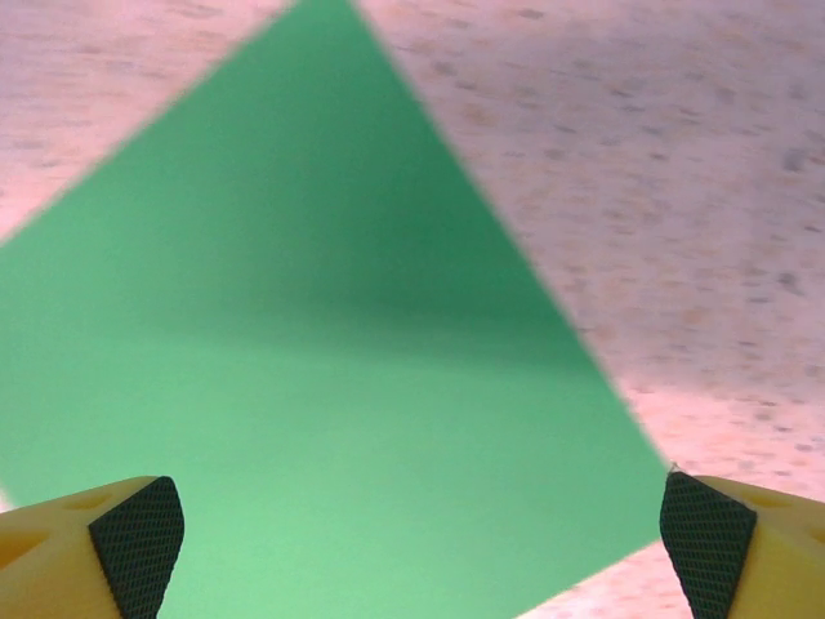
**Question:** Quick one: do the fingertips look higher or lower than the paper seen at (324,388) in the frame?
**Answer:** In the frame, the fingertips appear lower than the paper seen at (324,388).

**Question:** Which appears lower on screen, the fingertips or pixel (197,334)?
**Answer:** The fingertips are lower in the picture.

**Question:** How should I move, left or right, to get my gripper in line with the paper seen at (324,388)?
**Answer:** The answer is left.

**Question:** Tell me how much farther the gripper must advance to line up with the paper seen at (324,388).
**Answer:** Close to 6.1 cm.

